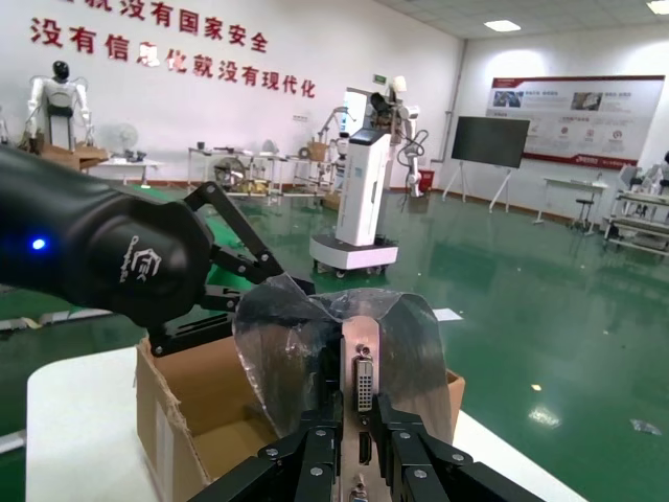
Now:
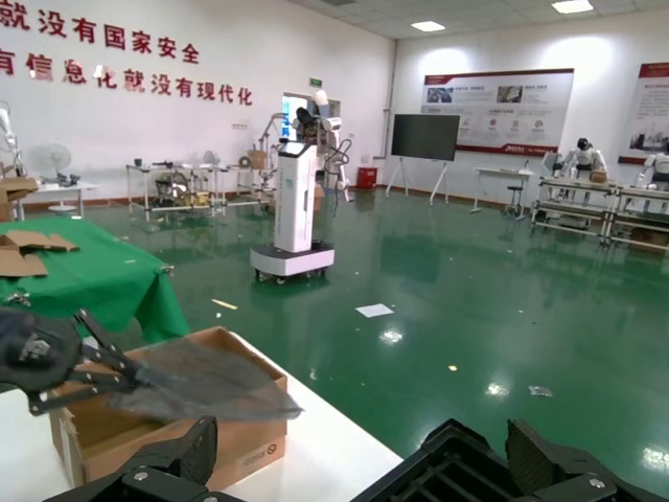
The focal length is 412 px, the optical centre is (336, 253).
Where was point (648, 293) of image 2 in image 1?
out of view
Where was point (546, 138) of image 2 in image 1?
[624, 150]
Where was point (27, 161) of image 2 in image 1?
[98, 137]
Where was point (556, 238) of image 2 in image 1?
[628, 259]
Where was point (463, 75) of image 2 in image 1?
[536, 79]
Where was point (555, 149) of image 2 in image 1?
[634, 162]
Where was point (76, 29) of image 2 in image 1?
[154, 13]
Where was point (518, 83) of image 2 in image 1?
[598, 89]
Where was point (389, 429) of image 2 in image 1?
hidden
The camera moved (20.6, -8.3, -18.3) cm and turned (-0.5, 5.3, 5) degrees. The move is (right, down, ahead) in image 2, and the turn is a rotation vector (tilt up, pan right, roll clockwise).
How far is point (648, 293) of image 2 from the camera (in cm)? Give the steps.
In image 1: out of view, so can't triangulate
Depth by eye ≈ 393.9 cm
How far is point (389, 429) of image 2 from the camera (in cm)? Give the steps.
In image 1: hidden, so can't triangulate
Depth by eye ≈ 187.6 cm
